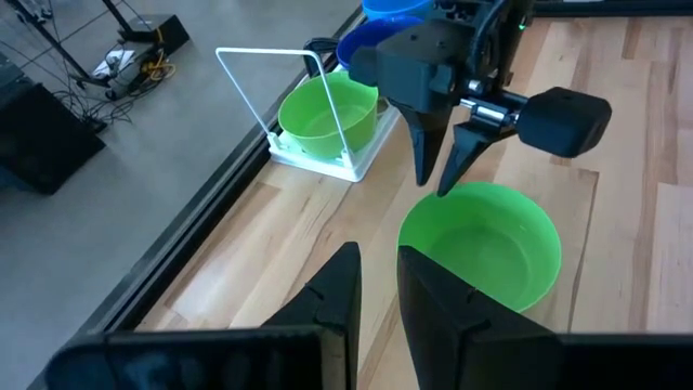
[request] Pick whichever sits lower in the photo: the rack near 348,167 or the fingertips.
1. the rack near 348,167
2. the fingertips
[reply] 2
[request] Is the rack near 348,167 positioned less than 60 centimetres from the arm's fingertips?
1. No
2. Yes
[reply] 2
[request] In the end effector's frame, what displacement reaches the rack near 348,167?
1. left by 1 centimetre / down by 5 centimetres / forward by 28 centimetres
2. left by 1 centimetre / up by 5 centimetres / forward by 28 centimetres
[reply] 1
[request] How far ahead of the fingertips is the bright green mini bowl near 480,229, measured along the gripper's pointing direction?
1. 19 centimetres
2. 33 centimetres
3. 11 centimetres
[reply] 1
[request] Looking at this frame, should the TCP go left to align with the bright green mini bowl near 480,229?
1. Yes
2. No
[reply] 2
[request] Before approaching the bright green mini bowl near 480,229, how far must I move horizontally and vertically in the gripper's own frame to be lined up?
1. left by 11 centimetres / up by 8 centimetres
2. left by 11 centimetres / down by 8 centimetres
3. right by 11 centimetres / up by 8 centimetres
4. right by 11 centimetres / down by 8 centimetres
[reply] 4
